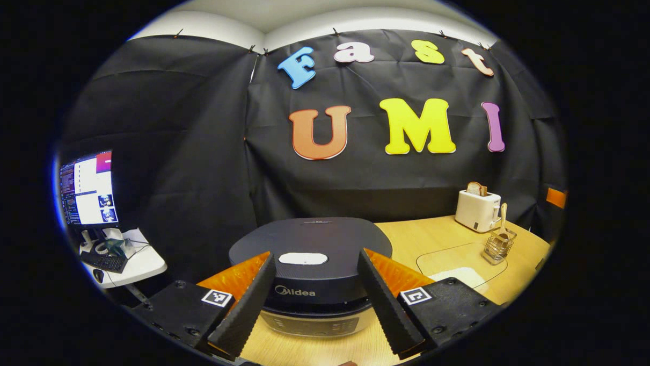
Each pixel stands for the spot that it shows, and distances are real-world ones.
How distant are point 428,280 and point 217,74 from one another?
3.832 ft

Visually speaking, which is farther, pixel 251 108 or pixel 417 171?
pixel 251 108

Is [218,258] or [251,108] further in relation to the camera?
[251,108]

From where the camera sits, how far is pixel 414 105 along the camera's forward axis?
0.628 metres

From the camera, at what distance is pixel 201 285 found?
0.068m

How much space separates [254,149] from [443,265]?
3.219 ft

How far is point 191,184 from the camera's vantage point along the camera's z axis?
0.593m

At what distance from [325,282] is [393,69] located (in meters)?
0.967

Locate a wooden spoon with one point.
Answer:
(503, 216)

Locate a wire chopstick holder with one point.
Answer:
(494, 246)

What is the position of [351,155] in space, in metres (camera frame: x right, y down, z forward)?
(0.119, -0.143, 0.753)

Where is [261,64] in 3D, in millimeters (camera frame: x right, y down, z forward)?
(-426, -930, 834)

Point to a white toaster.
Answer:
(476, 209)

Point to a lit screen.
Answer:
(87, 187)

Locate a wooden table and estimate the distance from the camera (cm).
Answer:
(422, 243), 47.6 cm

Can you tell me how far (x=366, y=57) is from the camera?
0.655 m

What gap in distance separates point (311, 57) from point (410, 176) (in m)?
0.950

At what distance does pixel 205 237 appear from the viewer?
24.39 inches

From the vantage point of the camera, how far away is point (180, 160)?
54.1cm

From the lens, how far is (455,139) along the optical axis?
58.7 cm

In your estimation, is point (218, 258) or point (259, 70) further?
point (259, 70)

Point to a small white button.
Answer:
(302, 258)

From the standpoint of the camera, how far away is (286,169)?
2.667 ft
